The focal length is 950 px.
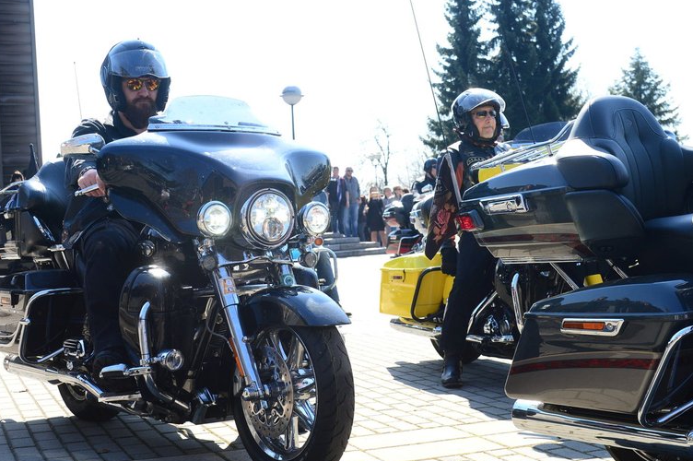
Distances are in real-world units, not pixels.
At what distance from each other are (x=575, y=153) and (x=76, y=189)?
8.77ft

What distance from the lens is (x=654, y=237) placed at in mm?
3504

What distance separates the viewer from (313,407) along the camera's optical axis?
404 centimetres

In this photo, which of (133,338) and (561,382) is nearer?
(561,382)

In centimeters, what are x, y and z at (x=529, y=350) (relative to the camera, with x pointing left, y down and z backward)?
(-67, 44, -351)

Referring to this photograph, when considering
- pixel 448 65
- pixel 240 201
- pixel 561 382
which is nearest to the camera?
pixel 561 382

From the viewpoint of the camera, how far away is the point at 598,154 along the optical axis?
3.53 m

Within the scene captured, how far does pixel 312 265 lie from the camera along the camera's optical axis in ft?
15.2

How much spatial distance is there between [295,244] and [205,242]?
49cm

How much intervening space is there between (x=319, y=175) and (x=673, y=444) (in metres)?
2.23

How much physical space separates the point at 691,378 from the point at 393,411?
276 centimetres

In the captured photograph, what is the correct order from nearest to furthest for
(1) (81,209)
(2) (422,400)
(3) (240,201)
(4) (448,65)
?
1. (3) (240,201)
2. (1) (81,209)
3. (2) (422,400)
4. (4) (448,65)

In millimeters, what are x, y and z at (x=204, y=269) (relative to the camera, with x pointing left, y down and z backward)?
(630, 173, -4231)

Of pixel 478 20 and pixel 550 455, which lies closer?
pixel 550 455

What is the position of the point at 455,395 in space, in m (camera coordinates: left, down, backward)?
(-0.70, 1.06, -6.13)

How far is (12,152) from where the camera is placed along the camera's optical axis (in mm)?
25134

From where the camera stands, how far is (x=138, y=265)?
4.65m

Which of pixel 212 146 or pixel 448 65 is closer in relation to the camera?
pixel 212 146

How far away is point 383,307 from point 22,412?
120 inches

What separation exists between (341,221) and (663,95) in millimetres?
51687

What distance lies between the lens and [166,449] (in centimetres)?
482

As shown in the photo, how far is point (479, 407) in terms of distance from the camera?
5.73 metres

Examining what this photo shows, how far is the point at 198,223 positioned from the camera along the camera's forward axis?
4168 mm
